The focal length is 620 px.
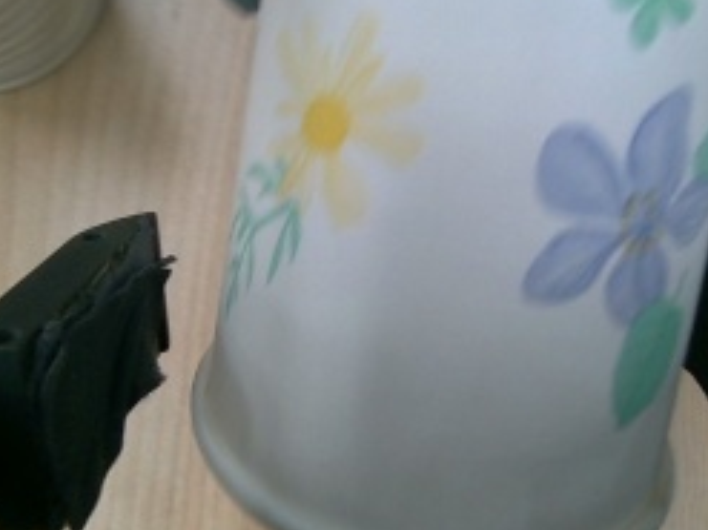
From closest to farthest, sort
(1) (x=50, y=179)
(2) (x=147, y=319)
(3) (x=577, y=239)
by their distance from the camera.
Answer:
(3) (x=577, y=239), (2) (x=147, y=319), (1) (x=50, y=179)

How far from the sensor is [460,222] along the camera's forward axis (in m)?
0.06

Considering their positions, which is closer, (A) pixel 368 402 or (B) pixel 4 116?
(A) pixel 368 402

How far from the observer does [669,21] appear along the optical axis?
0.184 feet

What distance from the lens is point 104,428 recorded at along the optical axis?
80 mm

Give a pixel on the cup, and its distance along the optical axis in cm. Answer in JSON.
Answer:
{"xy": [468, 207], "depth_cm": 6.2}

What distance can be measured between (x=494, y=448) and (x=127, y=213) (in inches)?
5.66

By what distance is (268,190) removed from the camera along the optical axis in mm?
76

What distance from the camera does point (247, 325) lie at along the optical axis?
83 mm

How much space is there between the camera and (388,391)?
74mm

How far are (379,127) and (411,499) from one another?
1.77 inches

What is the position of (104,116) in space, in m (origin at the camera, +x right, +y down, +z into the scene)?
(-0.075, -0.045, 0.187)

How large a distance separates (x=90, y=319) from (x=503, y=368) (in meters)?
0.05

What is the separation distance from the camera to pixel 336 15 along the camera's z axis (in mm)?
60

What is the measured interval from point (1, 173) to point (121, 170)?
1.37 inches

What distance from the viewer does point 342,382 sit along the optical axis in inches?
2.97

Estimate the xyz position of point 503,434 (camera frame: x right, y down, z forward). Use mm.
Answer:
(18, 20, 74)
